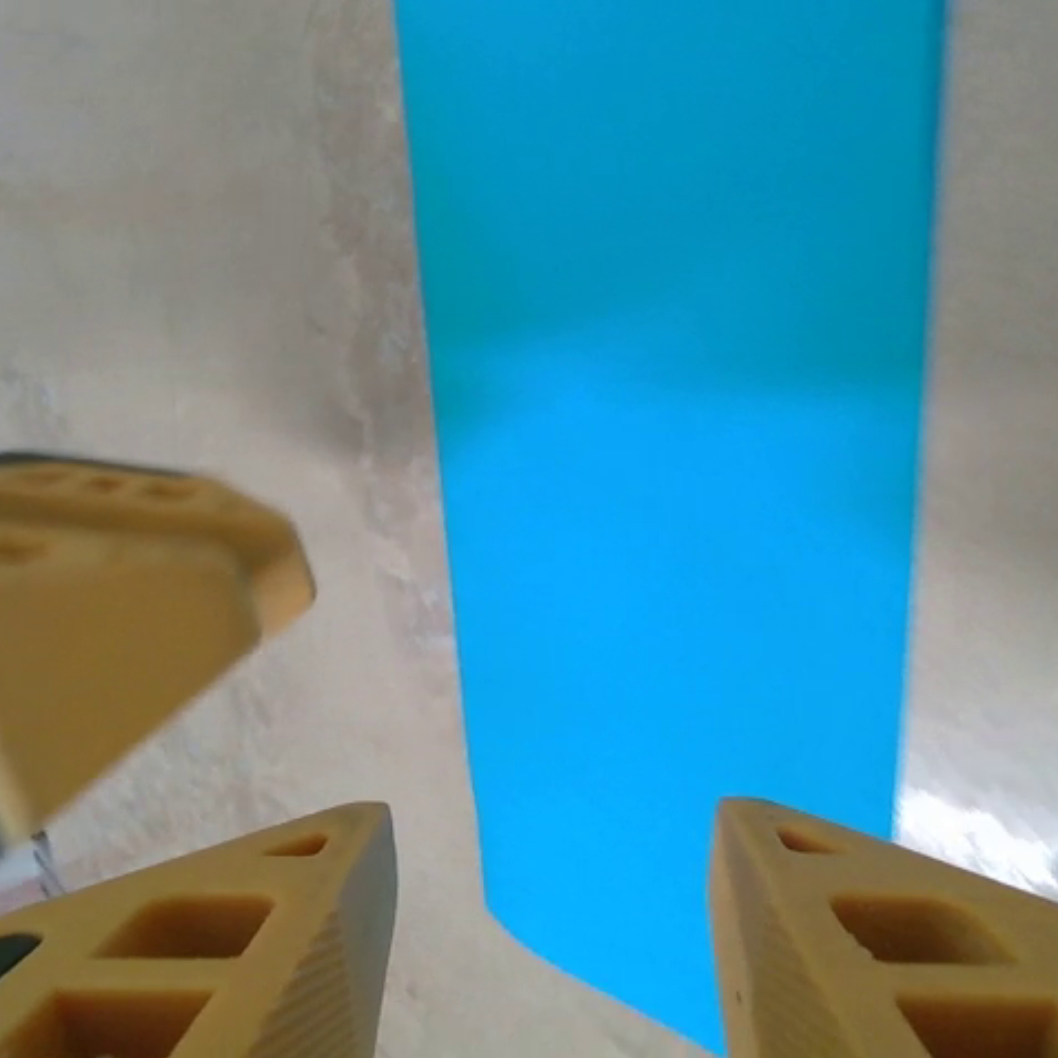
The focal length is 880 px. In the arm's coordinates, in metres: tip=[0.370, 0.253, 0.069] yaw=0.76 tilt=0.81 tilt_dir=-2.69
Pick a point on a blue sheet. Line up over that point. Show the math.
Blue sheet: at (675, 196)
Where the gripper would land: (828, 680)
Gap right in the image ≈ -0.029 m
Gap up in the image ≈ 0.072 m
Image right, in the arm's axes = (cos(yaw), sin(yaw)) = (cos(0.76), sin(0.76)) = (0.725, 0.689)
Image up, in the arm's axes = (-sin(yaw), cos(yaw)) = (-0.689, 0.725)
Move = gap right × image right + gap up × image up = -0.029 × (0.725, 0.689) + 0.072 × (-0.689, 0.725) = (-0.071, 0.032) m
Target = tip + move = (0.370, 0.253) + (-0.071, 0.032) = (0.299, 0.285) m
Length of the move = √((-0.071)² + 0.032²) = 0.078 m
Lined up before the move (within 0.02 m)? 0.078 ≥ 0.02, so no
